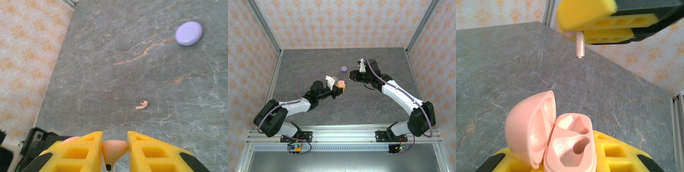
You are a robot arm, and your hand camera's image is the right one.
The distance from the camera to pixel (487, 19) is 52 cm.
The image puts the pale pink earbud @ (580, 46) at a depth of 10 cm.
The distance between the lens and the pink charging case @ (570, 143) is 6 cm.
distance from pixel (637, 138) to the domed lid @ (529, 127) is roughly 35 cm
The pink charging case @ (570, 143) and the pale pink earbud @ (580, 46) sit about 7 cm from each other.
